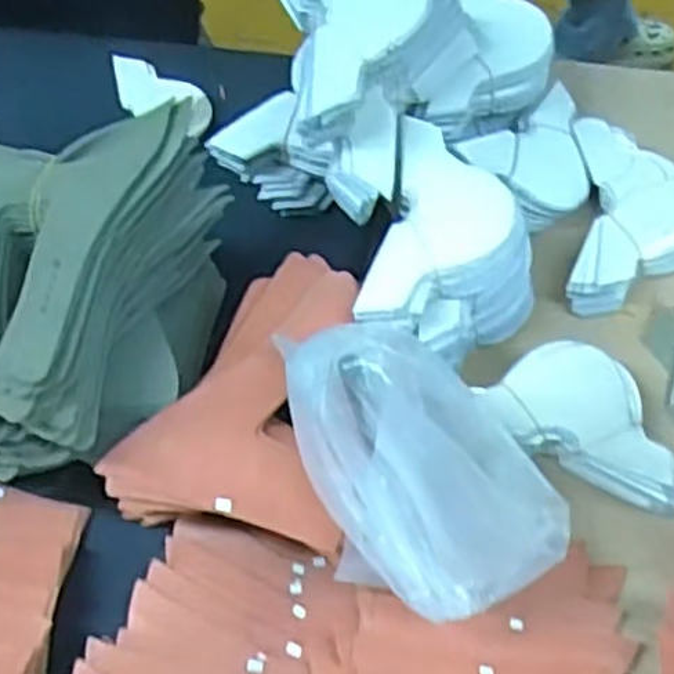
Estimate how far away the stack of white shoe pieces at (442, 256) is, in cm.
64.0
